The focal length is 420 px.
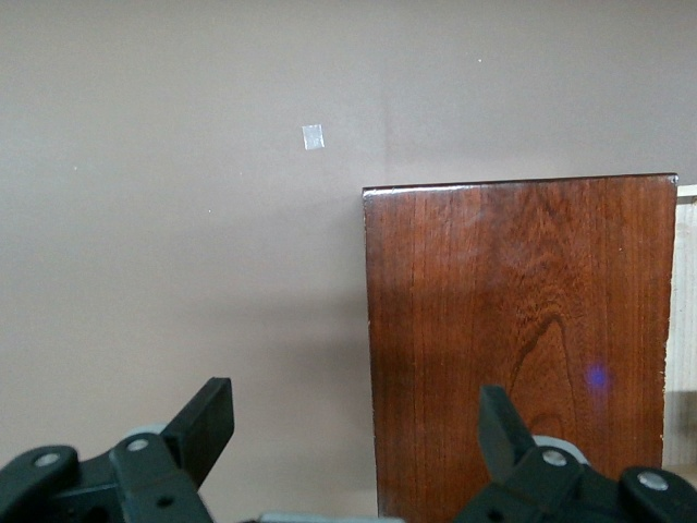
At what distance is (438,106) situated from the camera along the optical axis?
1.746 feet

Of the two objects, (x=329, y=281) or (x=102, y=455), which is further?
(x=329, y=281)

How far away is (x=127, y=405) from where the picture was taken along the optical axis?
1.956 feet

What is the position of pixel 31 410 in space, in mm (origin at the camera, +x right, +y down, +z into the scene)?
(-459, 206, 599)

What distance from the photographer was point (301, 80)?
1.740 feet

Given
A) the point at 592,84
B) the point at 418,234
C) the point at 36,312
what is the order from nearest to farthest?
1. the point at 418,234
2. the point at 592,84
3. the point at 36,312

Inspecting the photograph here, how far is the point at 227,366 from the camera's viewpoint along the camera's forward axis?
58.5 centimetres

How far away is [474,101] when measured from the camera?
53.0 cm

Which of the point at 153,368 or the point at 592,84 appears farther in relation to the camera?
the point at 153,368

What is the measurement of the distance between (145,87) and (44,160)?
168 millimetres

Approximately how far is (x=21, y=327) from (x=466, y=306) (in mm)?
604

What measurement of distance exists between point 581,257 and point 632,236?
4.5cm

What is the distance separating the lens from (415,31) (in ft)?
1.705

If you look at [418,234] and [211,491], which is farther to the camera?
[211,491]

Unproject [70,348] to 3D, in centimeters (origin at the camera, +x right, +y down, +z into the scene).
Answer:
(-39.4, 11.5, 58.6)

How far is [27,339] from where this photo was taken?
0.585 meters

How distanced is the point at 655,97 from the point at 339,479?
2.170 ft

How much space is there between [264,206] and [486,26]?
1.173ft

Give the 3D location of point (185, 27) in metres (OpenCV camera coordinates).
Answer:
(-0.208, -0.299, 0.524)

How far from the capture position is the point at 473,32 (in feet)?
1.702

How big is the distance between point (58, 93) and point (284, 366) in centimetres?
46.2

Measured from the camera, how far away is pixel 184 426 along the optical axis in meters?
0.115

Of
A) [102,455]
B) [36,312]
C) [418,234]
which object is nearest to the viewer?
[102,455]
